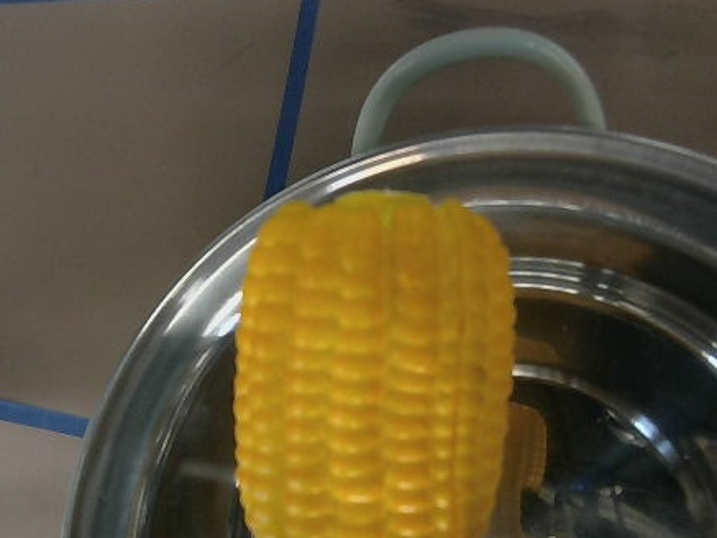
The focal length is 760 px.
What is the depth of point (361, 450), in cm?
12.1
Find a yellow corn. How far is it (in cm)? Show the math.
Location: (374, 374)
Endpoints: (237, 441), (501, 455)
Span in the image = sqrt((501 - 237)^2 + (455 - 441)^2) = 264 px
Real span ≈ 4.5 cm
Distance = focal length * real span / span in the image = 760 * 4.5 / 264 = 13.0 cm
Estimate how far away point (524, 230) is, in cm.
22.2
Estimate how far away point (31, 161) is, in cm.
42.0
